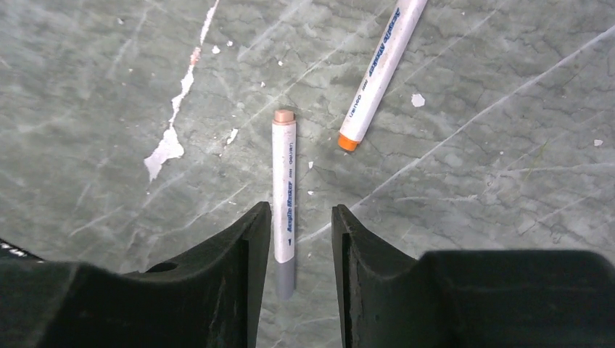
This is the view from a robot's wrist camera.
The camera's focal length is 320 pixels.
The white pen seen at (385, 54) sits eighty-six millimetres from the gripper's fingertips.
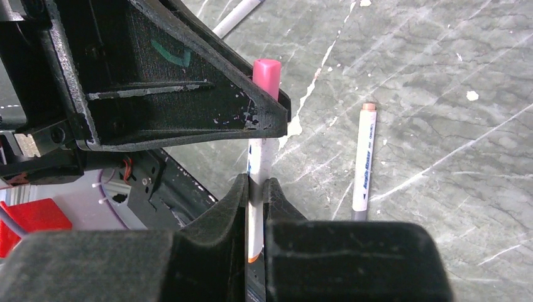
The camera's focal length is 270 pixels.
The white pen seen at (367, 117) sits one hundred twenty-four millimetres from the gripper's fingertips.
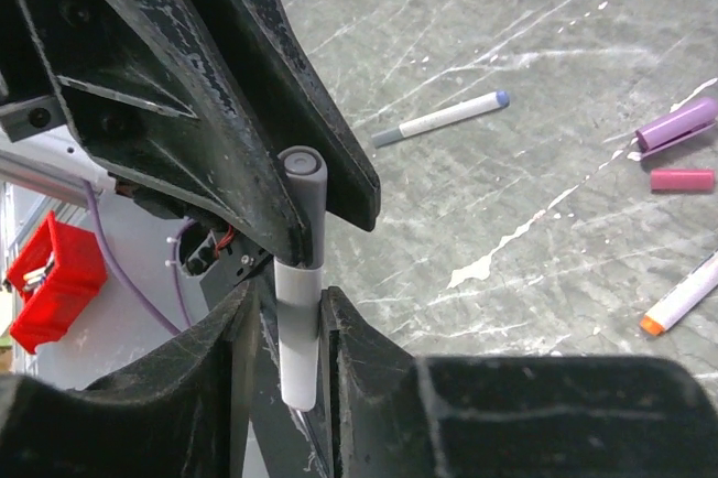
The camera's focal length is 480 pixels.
The pink pen cap seen at (693, 181) sits two hundred seventy-five millimetres from the gripper's fingertips.
